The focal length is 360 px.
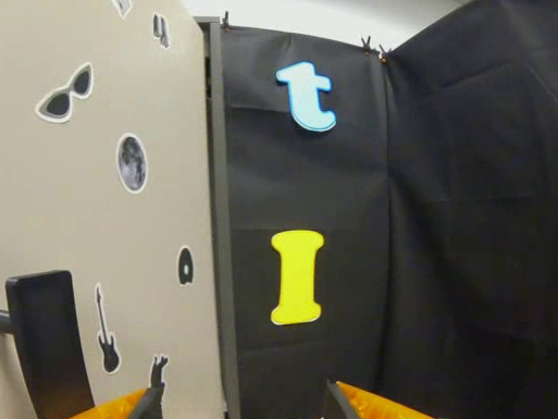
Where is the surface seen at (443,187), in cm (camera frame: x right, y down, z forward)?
(49.5, -8.0, 96.7)

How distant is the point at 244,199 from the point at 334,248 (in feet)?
1.152

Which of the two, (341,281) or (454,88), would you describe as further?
(341,281)

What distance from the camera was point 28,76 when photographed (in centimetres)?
14.5

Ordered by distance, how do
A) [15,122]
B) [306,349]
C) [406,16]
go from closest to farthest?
[15,122]
[306,349]
[406,16]

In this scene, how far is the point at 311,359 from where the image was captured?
1071 millimetres

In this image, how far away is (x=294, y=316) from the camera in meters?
1.053

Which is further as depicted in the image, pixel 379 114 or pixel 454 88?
pixel 379 114

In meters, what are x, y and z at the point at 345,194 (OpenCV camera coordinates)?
(0.221, -0.059, 1.144)

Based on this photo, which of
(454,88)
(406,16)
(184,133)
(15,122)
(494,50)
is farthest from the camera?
(406,16)

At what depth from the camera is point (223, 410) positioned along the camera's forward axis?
1.360ft

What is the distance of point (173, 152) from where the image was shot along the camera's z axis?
0.340 m

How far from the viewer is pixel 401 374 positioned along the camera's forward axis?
1064 millimetres

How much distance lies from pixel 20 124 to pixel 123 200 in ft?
0.367

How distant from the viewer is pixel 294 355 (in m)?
1.047

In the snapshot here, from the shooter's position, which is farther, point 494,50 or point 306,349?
point 306,349

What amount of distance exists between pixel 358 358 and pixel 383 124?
3.170 feet

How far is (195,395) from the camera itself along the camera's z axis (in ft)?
1.083

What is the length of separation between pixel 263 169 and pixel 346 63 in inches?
23.86

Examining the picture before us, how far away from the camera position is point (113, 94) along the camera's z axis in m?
0.233

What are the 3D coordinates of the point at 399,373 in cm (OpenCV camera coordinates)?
(45.5, 65.1, 107.4)

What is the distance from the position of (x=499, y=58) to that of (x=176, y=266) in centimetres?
94.4

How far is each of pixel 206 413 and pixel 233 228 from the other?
67.3cm
